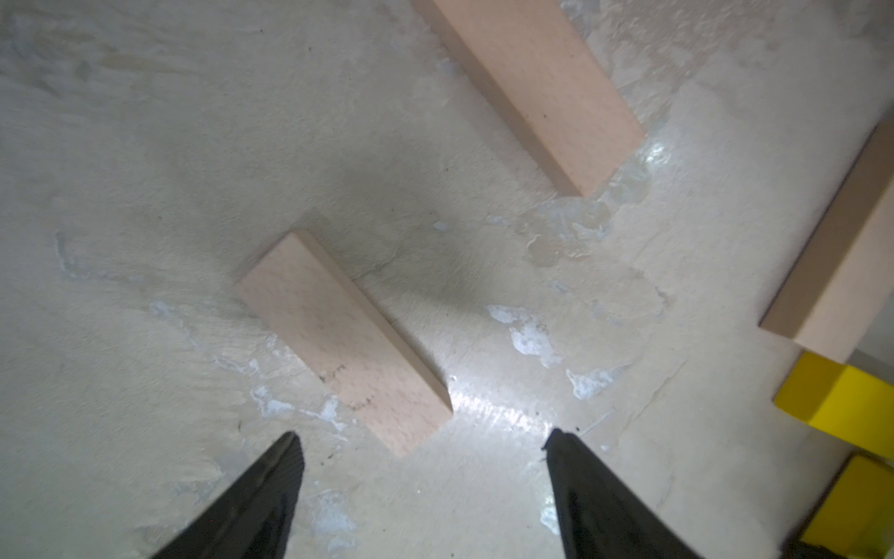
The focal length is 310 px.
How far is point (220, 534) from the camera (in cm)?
6.1
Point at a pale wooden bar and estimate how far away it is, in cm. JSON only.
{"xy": [339, 338], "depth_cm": 11.5}
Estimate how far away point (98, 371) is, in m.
0.12
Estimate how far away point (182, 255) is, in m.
0.12
